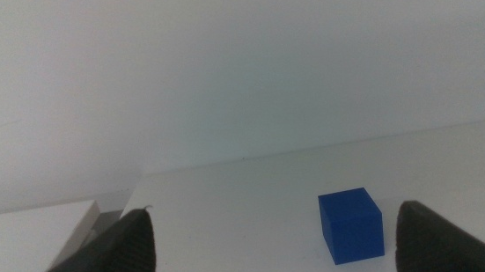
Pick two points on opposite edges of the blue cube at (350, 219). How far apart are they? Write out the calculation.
Actual span ≈ 6.7 cm
Edge pixels: (346, 191), (358, 260)
Apparent span = √((358 - 346)² + (260 - 191)²) = 70 px
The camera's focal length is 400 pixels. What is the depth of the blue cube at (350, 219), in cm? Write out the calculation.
Distance = focal length · actual span / apparent span = 400 · 6.7 / 70 = 38.3 cm
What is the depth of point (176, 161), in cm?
65.4
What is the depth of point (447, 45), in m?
0.596
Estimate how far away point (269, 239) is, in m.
0.451
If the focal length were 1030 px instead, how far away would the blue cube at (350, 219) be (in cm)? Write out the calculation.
Distance = focal length · actual span / apparent span = 1030 · 6.7 / 70 = 98.6 cm
